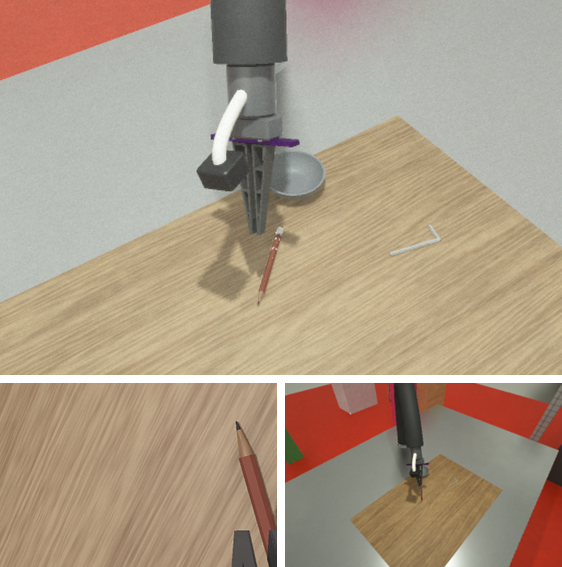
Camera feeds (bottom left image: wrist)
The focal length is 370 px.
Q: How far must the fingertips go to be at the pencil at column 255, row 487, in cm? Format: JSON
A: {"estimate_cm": 8}
